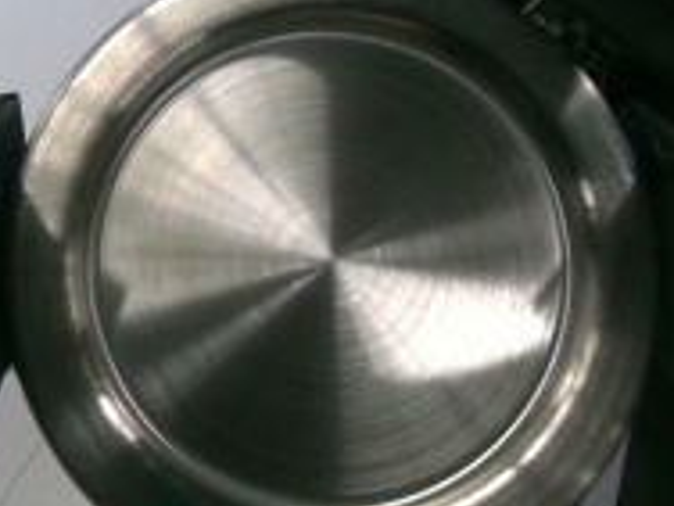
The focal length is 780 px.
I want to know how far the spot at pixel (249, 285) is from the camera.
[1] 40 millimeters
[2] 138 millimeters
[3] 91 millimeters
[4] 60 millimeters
[3] 91 millimeters
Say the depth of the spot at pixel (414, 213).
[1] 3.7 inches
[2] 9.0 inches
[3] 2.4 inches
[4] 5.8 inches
[1] 3.7 inches
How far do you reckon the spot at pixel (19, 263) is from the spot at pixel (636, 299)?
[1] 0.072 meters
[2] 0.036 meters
[1] 0.072 meters
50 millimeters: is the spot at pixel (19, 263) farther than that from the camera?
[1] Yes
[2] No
[1] Yes
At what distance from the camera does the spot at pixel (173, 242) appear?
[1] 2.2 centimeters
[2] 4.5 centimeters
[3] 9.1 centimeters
[3] 9.1 centimeters
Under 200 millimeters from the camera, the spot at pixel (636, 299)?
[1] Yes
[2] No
[1] Yes
